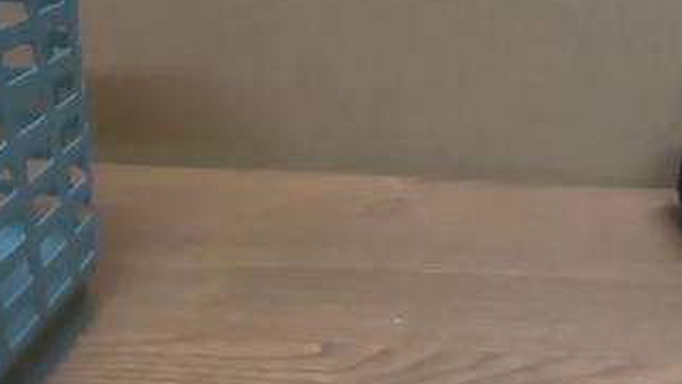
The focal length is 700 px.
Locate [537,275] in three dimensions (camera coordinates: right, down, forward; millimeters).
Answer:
(135, 57, 466)

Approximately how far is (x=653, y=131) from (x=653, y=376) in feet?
0.938

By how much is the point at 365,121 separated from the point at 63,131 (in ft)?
0.990

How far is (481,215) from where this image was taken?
553mm

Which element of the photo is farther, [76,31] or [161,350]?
[161,350]

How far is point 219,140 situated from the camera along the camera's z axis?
2.218 ft

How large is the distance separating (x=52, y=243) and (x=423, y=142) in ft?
1.128

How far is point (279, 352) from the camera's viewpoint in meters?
0.400

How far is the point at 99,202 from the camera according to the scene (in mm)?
600

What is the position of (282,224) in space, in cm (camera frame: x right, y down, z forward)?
(-4.4, 2.6, 55.2)

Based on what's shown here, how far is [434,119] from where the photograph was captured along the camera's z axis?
623mm

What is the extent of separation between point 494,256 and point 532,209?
3.55 inches

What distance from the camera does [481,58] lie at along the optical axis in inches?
23.37

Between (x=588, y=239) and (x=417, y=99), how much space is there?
19.8 cm

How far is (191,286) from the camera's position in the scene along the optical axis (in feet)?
1.549

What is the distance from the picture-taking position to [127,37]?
2.157 feet

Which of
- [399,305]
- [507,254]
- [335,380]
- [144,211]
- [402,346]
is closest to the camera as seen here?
[335,380]

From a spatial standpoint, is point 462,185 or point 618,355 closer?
point 618,355

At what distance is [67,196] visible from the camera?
1.256ft

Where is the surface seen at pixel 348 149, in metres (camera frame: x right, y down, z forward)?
(0.008, -0.038, 0.652)

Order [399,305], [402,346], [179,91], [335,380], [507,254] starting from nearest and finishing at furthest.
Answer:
[335,380]
[402,346]
[399,305]
[507,254]
[179,91]

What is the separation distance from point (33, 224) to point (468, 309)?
246mm

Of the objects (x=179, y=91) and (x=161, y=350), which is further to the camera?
(x=179, y=91)
